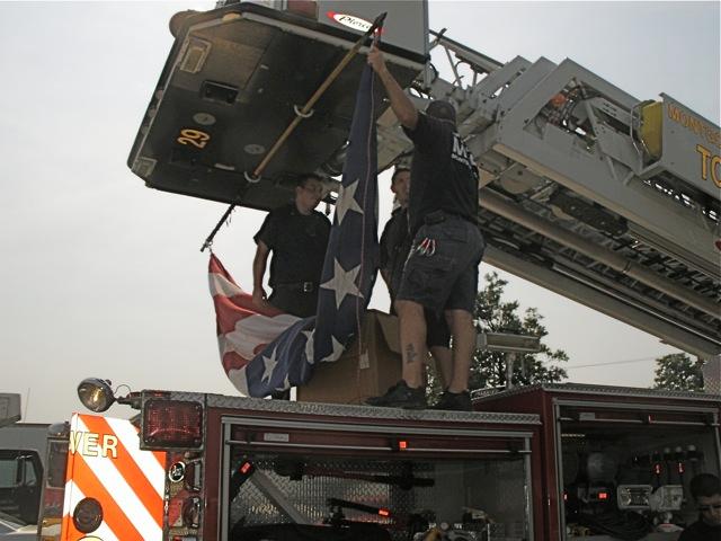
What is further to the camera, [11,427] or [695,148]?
[11,427]

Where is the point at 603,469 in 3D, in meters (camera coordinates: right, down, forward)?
(1.21, 0.99, 4.09)

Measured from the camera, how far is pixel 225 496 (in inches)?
111

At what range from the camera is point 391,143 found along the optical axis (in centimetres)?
486

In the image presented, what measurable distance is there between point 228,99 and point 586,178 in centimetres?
220

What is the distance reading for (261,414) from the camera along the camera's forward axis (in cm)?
296

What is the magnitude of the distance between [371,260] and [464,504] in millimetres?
1243

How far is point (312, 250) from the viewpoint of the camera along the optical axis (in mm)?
4727

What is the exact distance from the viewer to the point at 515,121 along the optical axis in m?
4.81

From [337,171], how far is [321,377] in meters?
1.41

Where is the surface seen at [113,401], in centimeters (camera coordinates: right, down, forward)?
(-92, 49, 305)

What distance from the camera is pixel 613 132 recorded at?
16.9 ft

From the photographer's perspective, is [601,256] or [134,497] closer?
[134,497]

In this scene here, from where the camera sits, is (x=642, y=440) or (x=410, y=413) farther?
(x=642, y=440)

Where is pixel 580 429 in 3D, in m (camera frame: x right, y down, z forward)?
(1.05, 0.76, 3.88)

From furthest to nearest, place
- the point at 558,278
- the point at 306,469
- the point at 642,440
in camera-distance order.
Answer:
1. the point at 558,278
2. the point at 642,440
3. the point at 306,469

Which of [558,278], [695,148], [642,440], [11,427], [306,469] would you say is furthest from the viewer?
[11,427]

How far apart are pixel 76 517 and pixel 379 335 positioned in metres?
1.53

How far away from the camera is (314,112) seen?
4.28 m

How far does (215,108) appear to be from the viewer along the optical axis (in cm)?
417

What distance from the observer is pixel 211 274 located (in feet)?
17.3

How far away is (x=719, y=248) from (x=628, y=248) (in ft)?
2.08

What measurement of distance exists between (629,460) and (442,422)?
1.68 m
